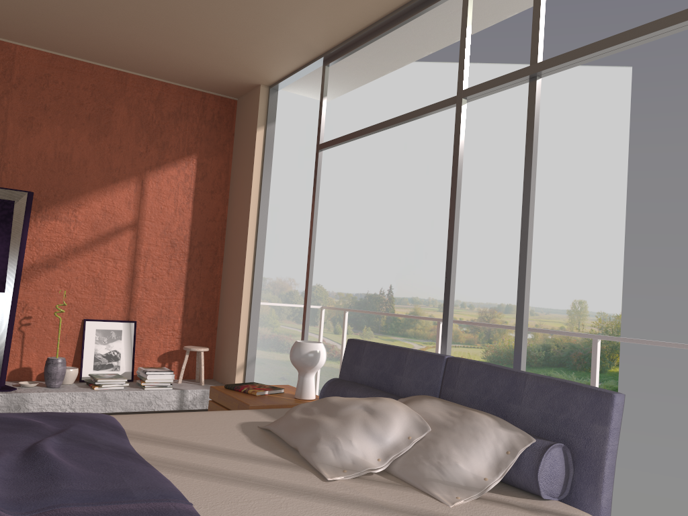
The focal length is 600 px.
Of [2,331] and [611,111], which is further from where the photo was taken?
[611,111]

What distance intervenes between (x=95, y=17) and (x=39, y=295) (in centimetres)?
238

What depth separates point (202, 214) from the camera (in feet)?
19.6

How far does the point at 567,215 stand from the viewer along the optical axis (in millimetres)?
21692

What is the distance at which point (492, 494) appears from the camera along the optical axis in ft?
6.52

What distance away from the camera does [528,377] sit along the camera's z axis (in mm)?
2312

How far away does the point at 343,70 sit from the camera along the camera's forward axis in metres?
5.20

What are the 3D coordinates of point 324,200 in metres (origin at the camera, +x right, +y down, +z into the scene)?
(-0.76, -2.20, 22.85)

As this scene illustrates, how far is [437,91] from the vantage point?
891 inches

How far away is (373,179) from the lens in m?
22.7

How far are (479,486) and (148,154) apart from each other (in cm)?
473

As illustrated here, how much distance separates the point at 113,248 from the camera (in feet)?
18.1

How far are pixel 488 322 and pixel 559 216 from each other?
4.64m

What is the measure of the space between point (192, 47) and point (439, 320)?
300 centimetres

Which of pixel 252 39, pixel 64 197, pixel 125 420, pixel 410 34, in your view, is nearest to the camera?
pixel 125 420

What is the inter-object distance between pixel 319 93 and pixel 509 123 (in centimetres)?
1789

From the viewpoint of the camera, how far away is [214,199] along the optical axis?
6038mm

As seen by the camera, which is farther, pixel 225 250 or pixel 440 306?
pixel 440 306

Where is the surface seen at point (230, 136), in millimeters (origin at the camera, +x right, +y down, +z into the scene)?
(-1167, -1250, 6141)

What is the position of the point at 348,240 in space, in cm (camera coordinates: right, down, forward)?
(17, -68, 2261)

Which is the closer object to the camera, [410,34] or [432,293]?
[410,34]

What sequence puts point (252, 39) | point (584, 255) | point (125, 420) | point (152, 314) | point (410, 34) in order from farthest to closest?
point (584, 255) → point (152, 314) → point (252, 39) → point (410, 34) → point (125, 420)

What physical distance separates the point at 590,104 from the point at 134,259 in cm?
2044
